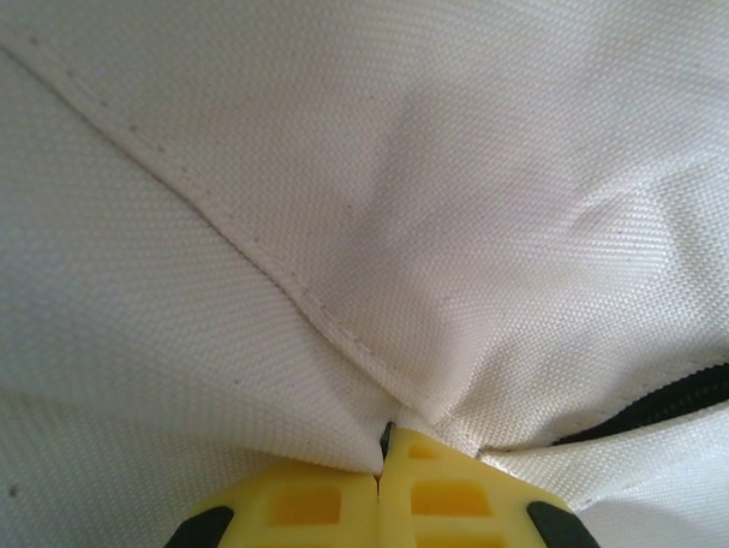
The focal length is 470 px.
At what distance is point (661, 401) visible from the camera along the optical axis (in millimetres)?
105

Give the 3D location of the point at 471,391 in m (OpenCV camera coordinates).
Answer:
(0.022, 0.024, 0.097)

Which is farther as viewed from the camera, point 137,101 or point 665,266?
point 665,266

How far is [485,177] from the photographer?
83 millimetres

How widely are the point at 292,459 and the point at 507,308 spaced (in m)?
0.05

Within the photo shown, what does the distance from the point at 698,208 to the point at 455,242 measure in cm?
5.1

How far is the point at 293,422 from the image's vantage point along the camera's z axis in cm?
7.3

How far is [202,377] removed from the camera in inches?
2.58

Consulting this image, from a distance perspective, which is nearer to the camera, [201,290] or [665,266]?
[201,290]

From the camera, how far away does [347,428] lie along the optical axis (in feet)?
0.26

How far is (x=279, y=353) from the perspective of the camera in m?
0.07

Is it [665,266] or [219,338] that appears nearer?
[219,338]

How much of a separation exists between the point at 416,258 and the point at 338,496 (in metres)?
0.04

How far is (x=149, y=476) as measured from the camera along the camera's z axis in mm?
80

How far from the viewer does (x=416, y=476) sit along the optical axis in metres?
0.07

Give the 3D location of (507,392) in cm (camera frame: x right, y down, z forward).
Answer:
(3.0, 2.5, 9.7)

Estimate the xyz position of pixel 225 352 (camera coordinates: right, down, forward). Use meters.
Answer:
(-0.020, 0.011, 0.068)

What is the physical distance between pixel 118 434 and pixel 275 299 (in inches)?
1.32

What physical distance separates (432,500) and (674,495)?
0.08 meters

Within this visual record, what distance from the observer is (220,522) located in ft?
0.20
